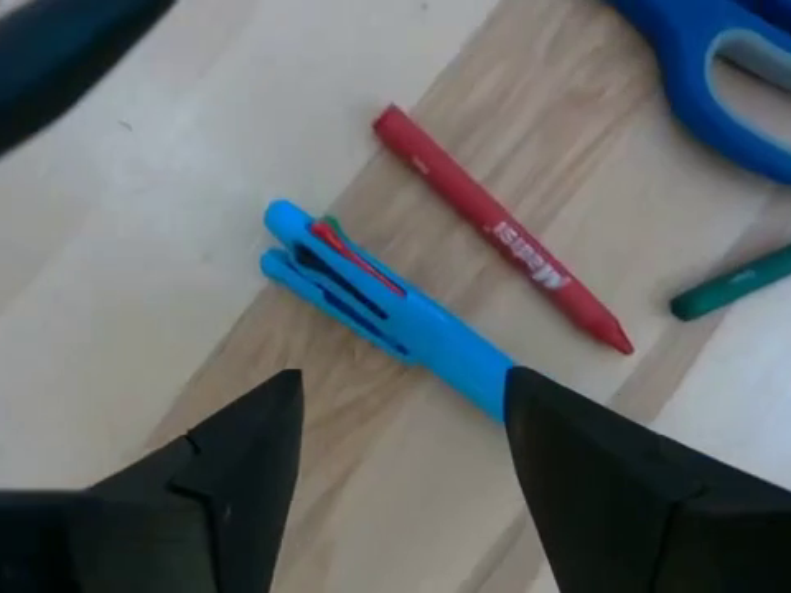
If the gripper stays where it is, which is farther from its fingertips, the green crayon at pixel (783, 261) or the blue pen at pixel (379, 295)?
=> the green crayon
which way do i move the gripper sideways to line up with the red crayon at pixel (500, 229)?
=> right
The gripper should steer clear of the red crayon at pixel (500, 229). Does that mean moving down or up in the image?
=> down
